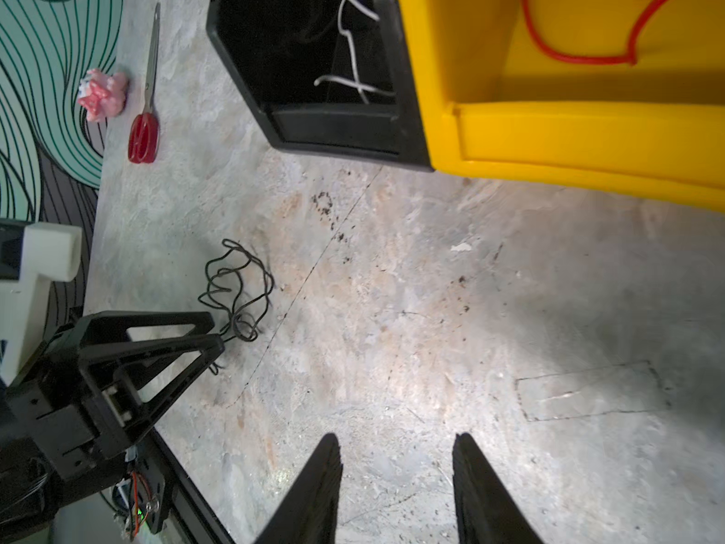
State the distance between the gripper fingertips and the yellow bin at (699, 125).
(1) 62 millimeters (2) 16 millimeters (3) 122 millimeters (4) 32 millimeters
3
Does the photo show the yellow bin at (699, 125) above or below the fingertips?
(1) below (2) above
2
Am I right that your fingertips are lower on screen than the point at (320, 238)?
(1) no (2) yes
2
